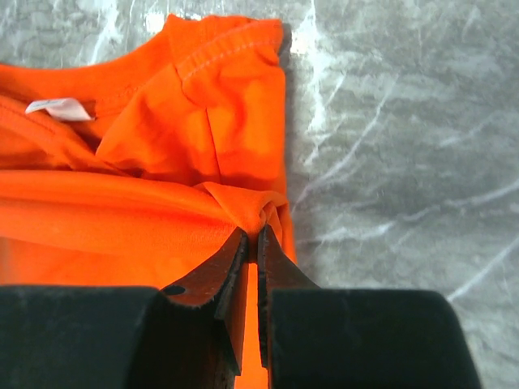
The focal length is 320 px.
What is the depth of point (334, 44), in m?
0.153
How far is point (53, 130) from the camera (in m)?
0.188
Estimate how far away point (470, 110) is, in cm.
14.8
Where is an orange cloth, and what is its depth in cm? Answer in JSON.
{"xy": [125, 198], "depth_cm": 17.0}
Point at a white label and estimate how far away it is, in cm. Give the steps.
Location: (67, 109)
Endpoints: (26, 109), (83, 109)
Size in pixels = 83 - 26 = 57 px
Actual size ~ 3.5 cm
Distance from the camera = focal length * actual size / size in pixels = 320 * 3.5 / 57 = 19.6 cm
